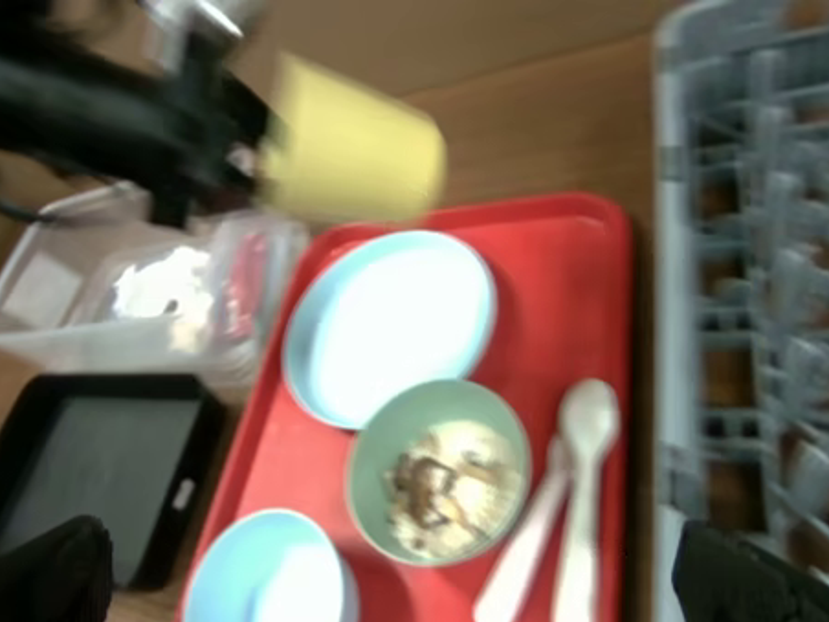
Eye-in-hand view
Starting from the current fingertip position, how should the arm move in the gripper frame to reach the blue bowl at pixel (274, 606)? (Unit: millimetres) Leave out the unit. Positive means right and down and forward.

(-84, +278, +225)

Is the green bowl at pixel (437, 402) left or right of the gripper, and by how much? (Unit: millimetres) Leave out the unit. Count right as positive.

+30

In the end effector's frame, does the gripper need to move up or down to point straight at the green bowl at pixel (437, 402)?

down

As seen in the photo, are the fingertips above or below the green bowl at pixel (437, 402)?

below

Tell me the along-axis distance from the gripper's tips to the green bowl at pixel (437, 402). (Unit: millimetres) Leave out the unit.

283

